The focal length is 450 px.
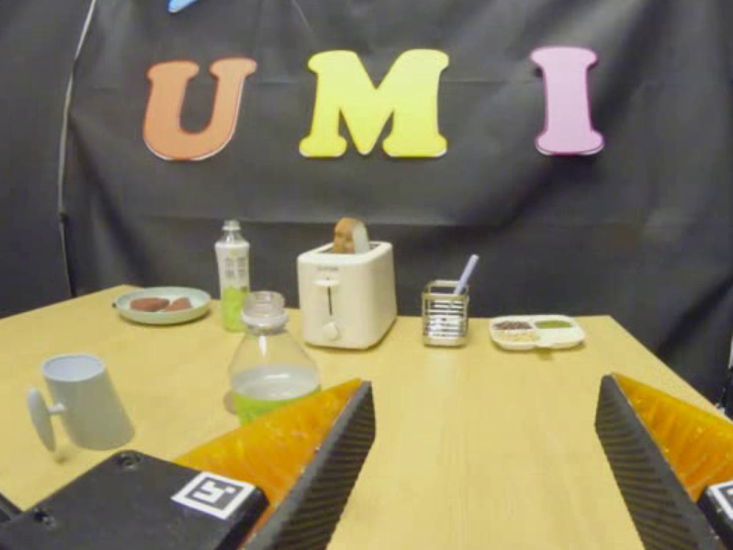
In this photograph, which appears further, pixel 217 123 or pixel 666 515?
pixel 217 123

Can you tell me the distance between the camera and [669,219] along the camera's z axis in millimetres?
842

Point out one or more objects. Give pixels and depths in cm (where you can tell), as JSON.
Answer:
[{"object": "wooden table", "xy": [480, 490], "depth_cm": 35.3}, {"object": "mesh holder", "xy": [445, 314]}, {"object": "white toaster", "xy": [346, 293], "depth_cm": 73.5}, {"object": "pale grey cup", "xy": [81, 403]}, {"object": "slim bottle", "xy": [232, 276], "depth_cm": 80.6}, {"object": "divided dish", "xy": [536, 332], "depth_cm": 72.6}]

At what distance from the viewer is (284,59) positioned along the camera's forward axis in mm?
995

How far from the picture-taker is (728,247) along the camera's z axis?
2.582 ft

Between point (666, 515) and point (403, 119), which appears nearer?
point (666, 515)

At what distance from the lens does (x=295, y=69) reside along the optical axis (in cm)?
99.3

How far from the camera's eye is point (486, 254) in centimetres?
96.8

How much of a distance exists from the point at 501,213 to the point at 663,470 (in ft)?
3.010

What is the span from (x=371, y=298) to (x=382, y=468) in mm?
383

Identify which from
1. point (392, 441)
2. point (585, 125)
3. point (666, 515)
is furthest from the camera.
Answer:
point (585, 125)

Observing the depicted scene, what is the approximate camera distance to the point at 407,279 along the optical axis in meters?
1.007

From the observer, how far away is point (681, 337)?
876 mm

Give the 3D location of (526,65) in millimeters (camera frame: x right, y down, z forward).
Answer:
(350, -554, 884)

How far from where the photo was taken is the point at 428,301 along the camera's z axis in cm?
76.1

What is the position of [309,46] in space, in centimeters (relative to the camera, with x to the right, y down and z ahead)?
(-17.6, -62.6, 98.1)

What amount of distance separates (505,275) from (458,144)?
1.151 ft

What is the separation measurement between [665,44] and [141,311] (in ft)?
4.461
